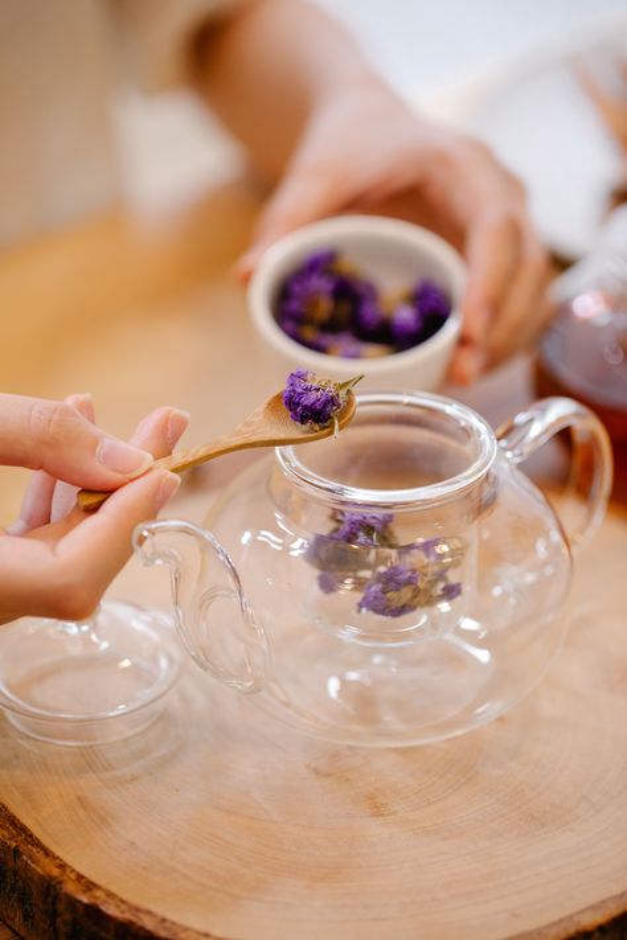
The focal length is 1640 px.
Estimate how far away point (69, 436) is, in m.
0.51
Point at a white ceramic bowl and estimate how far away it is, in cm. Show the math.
Pixel: (389, 271)
Edges: (249, 300), (460, 295)
Span in pixels = sqrt((460 - 249)^2 + (300 - 295)^2) = 211 px
Physical span ≈ 8.8 cm
Depth = focal length * physical span / span in pixels = 1640 * 8.8 / 211 = 68.4 cm
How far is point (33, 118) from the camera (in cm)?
84.1
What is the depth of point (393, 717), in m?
0.55
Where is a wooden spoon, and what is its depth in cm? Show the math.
Pixel: (244, 436)
Edges: (77, 497), (355, 402)
Span in pixels = sqrt((355 - 77)^2 + (497 - 402)^2) = 294 px
Physical span ≈ 9.2 cm
Depth = focal length * physical span / span in pixels = 1640 * 9.2 / 294 = 51.3 cm
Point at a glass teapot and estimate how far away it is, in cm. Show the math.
Pixel: (388, 571)
Edges: (181, 635), (606, 496)
Span in pixels = sqrt((606 - 181)^2 + (635 - 496)^2) = 447 px
Physical span ≈ 15.0 cm
Depth = focal length * physical span / span in pixels = 1640 * 15.0 / 447 = 55.0 cm
